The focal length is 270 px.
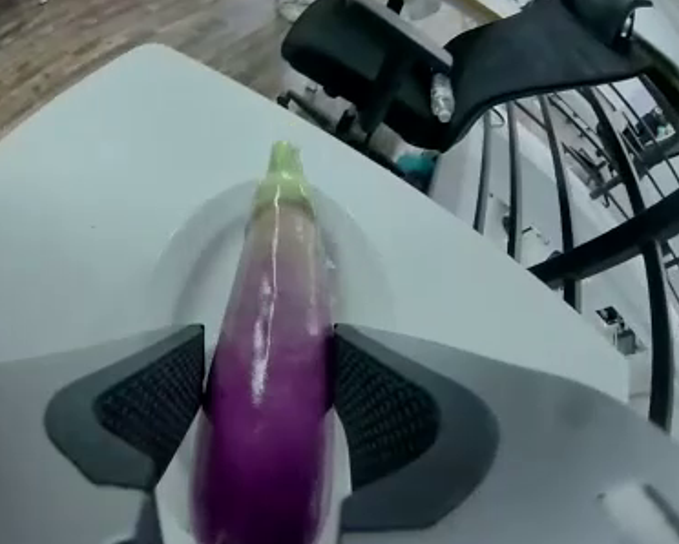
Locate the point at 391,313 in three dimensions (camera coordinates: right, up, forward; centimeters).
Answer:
(2.8, -2.2, 15.6)

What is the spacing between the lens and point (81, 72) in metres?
0.746

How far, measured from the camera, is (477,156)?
1.440m

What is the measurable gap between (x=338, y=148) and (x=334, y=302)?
10.3cm

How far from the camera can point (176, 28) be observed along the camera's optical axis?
3.318 ft

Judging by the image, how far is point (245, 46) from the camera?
1.162 m

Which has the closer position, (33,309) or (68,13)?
(33,309)

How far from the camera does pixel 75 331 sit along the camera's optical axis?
9.7 cm

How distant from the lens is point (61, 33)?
685 mm

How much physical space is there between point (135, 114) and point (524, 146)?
2212 mm

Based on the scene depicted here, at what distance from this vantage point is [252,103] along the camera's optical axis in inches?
6.41

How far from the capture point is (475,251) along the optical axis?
7.70 inches

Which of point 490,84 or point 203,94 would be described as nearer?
point 203,94

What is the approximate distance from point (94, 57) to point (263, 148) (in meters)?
1.699

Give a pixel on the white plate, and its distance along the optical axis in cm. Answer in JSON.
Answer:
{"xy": [378, 261], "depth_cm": 16.2}

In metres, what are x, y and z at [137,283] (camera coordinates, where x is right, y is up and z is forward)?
(-0.096, -0.011, 0.113)

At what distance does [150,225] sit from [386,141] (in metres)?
1.251

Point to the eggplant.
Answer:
(272, 333)

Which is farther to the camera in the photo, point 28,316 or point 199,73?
point 199,73
